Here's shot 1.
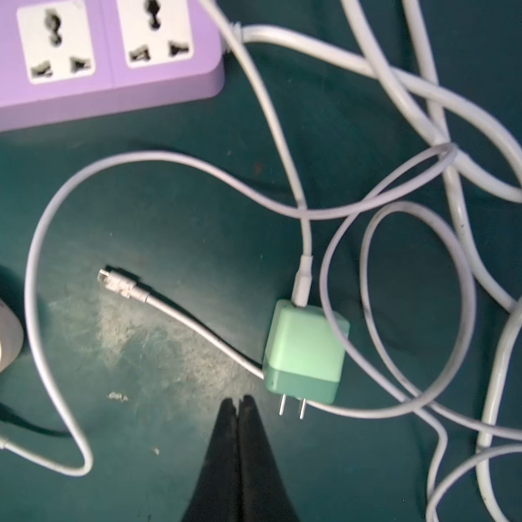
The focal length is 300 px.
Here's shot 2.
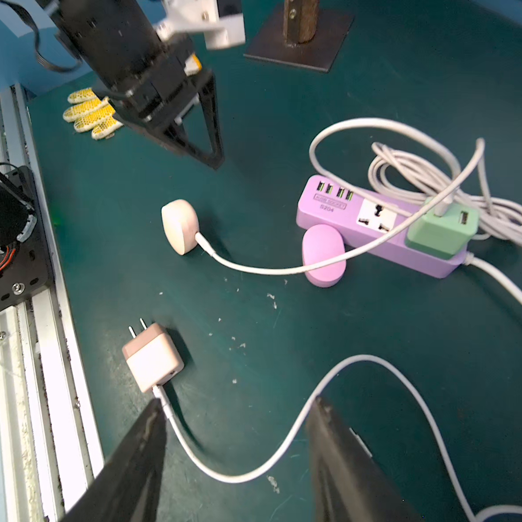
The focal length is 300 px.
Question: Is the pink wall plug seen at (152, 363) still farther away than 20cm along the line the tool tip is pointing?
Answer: No

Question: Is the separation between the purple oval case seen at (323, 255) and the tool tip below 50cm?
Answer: Yes

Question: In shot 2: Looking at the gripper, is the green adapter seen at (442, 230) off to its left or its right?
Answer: Right

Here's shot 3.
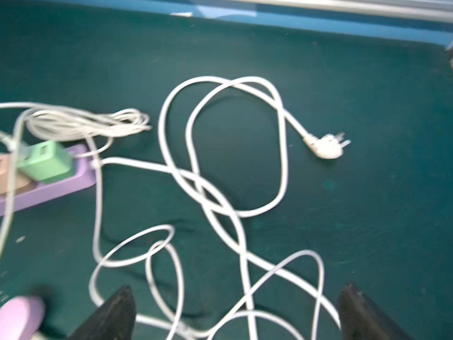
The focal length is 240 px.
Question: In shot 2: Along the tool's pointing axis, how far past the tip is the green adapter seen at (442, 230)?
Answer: About 16.9cm

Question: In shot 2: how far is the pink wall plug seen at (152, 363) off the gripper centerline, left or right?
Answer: Left by 7.5cm

